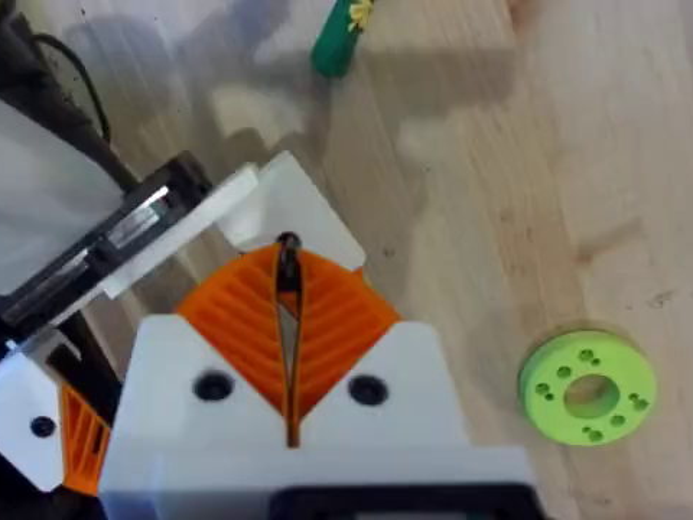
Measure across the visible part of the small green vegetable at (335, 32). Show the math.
True size: about 2.3 cm
Edges: (322, 27), (357, 42)
Size in the image = sqrt((357 - 322)^2 + (42 - 27)^2) = 38 px
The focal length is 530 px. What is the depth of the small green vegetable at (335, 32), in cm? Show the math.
Depth = focal length * true size / size in the image = 530 * 2.3 / 38 = 32.1 cm
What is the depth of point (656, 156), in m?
0.346
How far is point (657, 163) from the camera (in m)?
0.347
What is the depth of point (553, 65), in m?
0.334
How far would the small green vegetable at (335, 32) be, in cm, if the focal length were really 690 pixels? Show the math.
Depth = focal length * true size / size in the image = 690 * 2.3 / 38 = 41.8 cm
